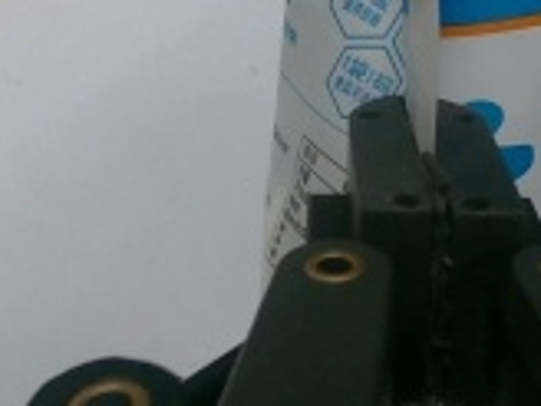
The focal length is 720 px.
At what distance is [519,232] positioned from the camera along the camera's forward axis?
8.4 cm

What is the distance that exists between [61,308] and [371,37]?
0.557 feet

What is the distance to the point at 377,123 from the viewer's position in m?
0.114

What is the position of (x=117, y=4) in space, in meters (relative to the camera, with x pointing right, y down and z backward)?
(-0.071, -0.094, -0.348)

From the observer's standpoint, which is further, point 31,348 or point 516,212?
point 31,348

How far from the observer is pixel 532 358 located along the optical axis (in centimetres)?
7.1

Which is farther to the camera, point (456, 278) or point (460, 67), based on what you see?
point (460, 67)

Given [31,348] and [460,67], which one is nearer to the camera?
[460,67]

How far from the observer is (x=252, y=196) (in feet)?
0.921

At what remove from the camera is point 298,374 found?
6.3 centimetres

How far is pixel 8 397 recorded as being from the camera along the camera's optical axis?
245 millimetres

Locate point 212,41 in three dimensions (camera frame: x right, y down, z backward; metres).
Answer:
(-0.025, -0.074, -0.330)

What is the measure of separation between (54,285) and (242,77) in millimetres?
116

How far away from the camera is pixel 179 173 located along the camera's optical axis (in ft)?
0.949

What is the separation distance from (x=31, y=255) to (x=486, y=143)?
0.208 meters

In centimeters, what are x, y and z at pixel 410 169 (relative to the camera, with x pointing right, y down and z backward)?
(1.9, -0.4, -9.4)

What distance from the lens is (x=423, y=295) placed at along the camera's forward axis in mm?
85

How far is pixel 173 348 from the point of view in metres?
0.249

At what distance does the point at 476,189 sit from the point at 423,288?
0.050 ft

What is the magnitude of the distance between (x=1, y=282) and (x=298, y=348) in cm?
22.5

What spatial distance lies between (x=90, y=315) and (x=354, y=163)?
0.600 feet

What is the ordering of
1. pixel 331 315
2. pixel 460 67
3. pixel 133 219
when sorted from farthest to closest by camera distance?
pixel 133 219 > pixel 460 67 > pixel 331 315

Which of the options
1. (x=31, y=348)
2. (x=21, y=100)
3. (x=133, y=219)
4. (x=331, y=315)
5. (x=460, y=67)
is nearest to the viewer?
(x=331, y=315)
